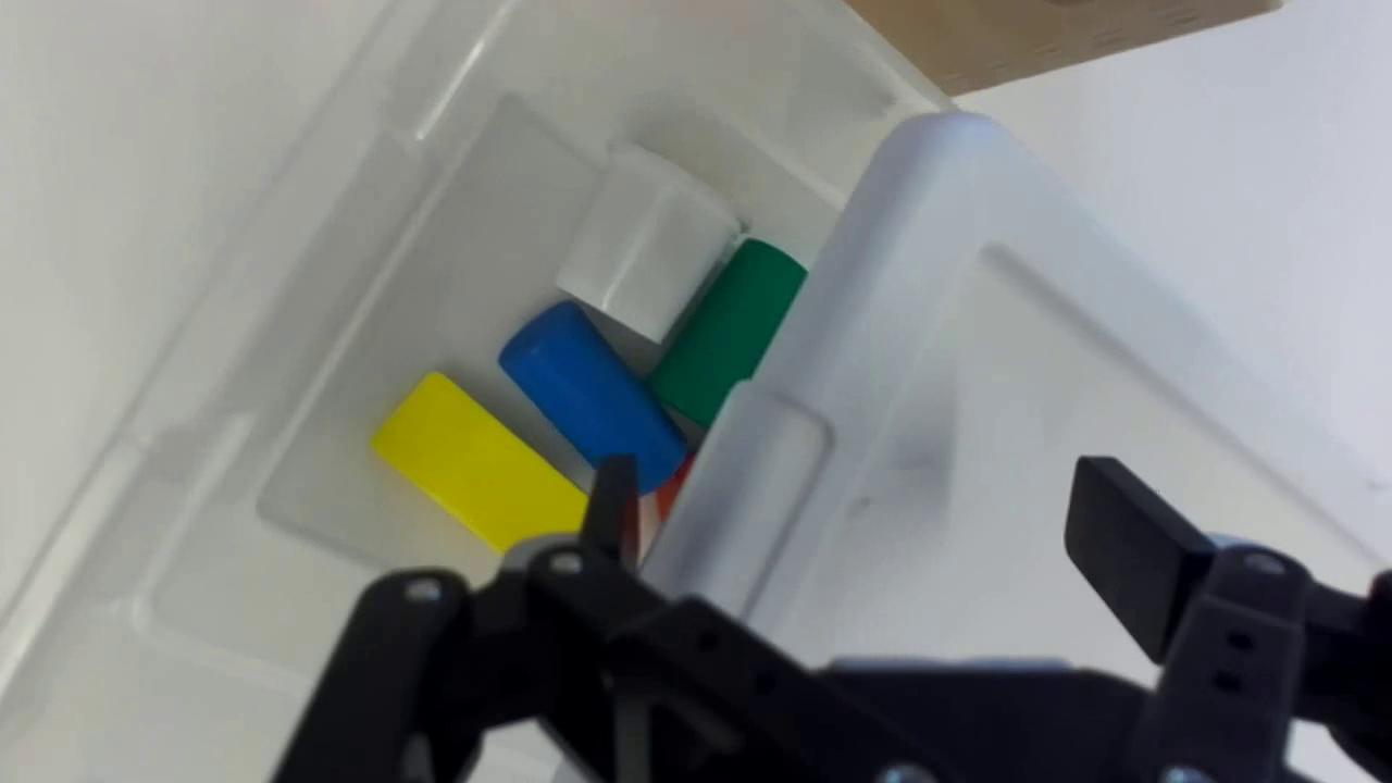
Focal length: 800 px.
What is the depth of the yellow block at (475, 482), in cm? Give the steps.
True span ≈ 3.0 cm
Opposite edges: (450, 513), (514, 435)
Apparent span = √((514 − 450)² + (513 − 435)²) = 101 px
Depth = focal length × true span / apparent span = 800 × 3.0 / 101 = 23.8 cm
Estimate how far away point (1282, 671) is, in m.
0.088
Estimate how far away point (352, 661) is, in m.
0.094
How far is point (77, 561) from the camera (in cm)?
21.9
